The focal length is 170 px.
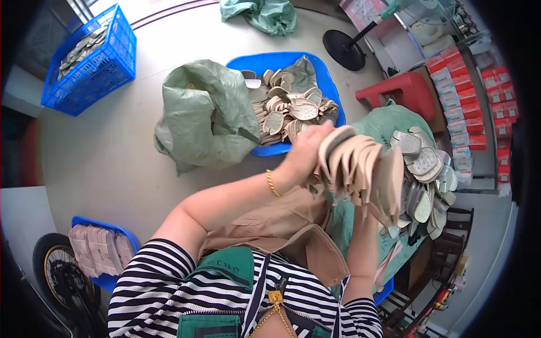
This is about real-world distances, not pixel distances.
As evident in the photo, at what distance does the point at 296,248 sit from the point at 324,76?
0.88 m

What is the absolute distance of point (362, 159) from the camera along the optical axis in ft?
0.66

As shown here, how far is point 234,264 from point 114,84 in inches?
47.83

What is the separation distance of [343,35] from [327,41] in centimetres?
18.5

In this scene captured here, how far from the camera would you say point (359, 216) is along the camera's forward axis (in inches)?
12.41

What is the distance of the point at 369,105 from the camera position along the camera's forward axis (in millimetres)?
1003

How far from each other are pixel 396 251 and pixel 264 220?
543 mm

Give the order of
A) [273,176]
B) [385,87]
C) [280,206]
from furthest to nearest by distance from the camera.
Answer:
1. [385,87]
2. [280,206]
3. [273,176]

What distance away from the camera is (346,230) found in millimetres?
399

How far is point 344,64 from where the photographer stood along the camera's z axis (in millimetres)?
1020

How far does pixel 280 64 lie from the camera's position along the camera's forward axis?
0.85 meters

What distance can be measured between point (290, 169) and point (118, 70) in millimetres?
1099

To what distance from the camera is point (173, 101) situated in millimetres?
333

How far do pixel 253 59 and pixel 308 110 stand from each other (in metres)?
0.40

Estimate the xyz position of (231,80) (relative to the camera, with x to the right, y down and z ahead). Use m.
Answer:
(-0.106, -0.316, 0.605)

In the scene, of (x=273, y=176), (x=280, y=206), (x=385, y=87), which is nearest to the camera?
(x=273, y=176)

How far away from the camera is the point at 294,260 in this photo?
0.37m

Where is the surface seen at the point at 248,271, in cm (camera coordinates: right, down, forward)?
(-1.4, 14.3, 19.3)

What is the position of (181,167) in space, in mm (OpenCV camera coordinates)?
(-380, 23, 782)

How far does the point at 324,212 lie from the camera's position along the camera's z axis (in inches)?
18.46

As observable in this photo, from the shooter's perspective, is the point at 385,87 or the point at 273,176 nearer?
the point at 273,176

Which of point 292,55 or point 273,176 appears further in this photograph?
point 292,55
